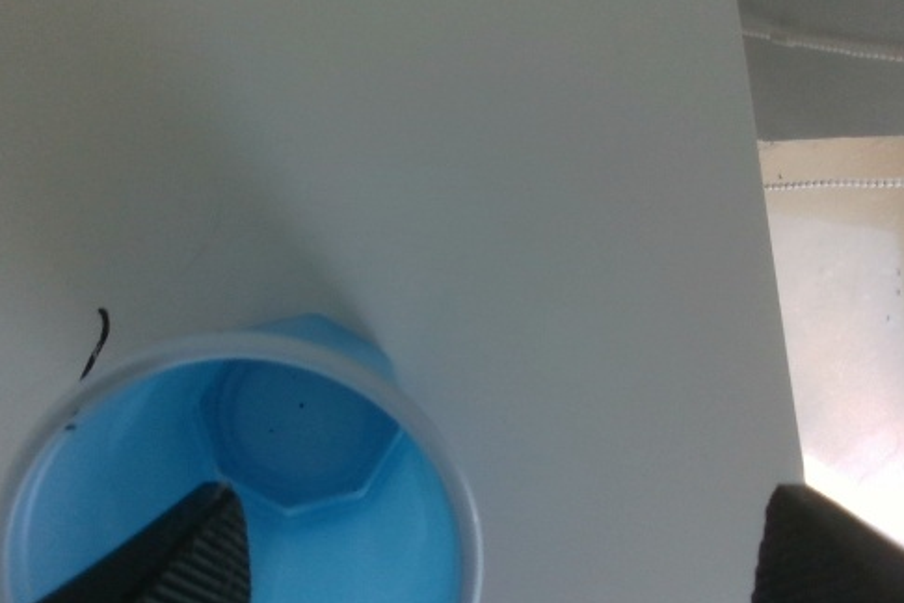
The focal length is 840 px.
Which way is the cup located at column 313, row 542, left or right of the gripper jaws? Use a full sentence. From the hand's current position, the cup located at column 313, row 542 is to the left.
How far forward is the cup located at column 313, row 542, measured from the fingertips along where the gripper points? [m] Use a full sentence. The forward distance from the fingertips along the gripper's pointing direction to the cup located at column 313, row 542 is 0.061 meters.
